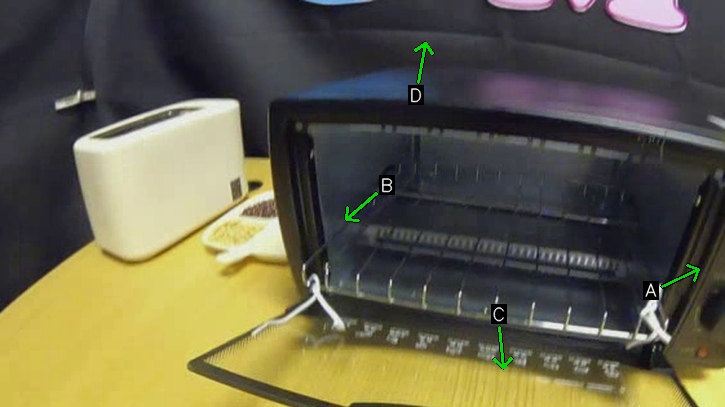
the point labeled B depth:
32.9cm
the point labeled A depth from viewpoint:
18.9cm
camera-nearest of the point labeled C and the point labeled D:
the point labeled C
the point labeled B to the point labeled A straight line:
25.1cm
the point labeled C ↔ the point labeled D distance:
64.2cm
